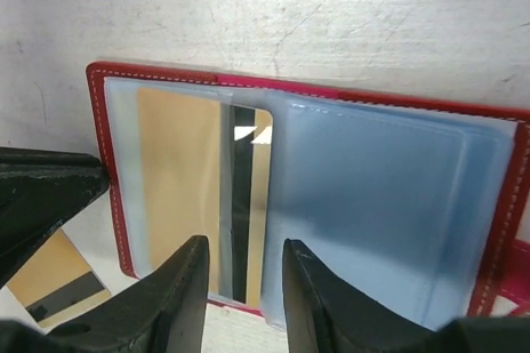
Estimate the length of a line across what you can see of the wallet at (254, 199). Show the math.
True span ≈ 15.6 cm
Endpoints: (112, 184), (518, 228)
Span in the image = √((518 − 112)² + (228 − 184)²) = 408 px
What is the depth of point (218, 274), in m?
0.191
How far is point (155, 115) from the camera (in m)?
0.170
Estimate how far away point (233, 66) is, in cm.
15.3
